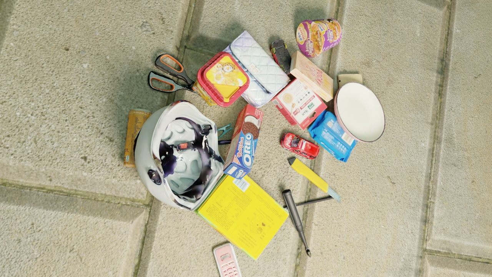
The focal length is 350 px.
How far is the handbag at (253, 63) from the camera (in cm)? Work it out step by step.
Opposite edges: (227, 46), (274, 96)
Physical size ≈ 19.3 cm
Apparent size = √((274 - 227)² + (96 - 46)²) = 69 px
Distance from the camera = focal length · physical size / apparent size = 350 · 19.3 / 69 = 97.9 cm
